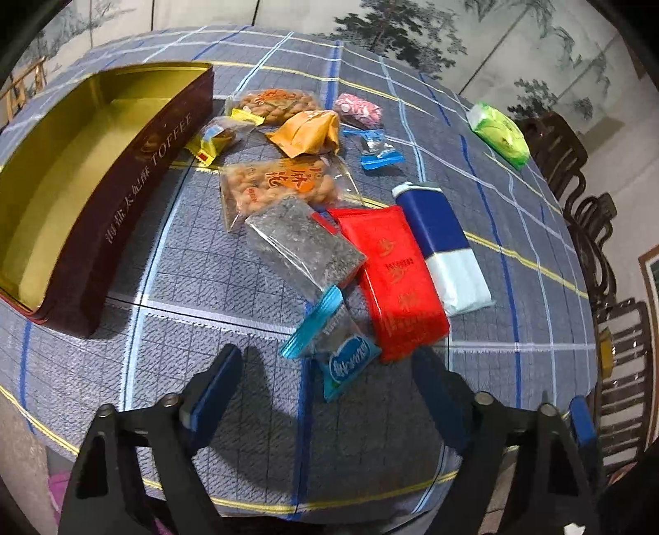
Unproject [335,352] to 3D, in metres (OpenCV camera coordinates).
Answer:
(0.004, 0.036, 0.124)

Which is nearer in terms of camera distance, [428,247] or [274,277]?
[274,277]

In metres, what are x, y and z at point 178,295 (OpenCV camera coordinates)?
(-0.086, 0.009, 0.127)

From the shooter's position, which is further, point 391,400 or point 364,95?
point 364,95

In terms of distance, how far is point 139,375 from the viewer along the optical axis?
0.104 m

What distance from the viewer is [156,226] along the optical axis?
0.446 ft

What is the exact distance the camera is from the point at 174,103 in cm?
12.1

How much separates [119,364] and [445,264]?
227mm

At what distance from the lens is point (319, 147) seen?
166 millimetres

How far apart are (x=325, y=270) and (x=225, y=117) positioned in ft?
0.508

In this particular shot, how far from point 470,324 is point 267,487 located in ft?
0.619

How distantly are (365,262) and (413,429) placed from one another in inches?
4.55

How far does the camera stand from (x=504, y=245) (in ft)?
0.799

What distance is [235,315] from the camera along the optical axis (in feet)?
0.440

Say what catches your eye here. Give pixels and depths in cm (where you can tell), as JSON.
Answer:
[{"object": "orange packet", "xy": [307, 134], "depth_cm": 16.0}, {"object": "grey bag", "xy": [302, 247], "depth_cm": 13.3}, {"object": "open brown toffee tin", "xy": [103, 198]}, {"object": "red pack", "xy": [393, 280], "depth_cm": 16.0}]

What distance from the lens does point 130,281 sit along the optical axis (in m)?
0.119

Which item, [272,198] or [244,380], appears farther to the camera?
[272,198]

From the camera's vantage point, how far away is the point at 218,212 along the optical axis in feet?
0.505
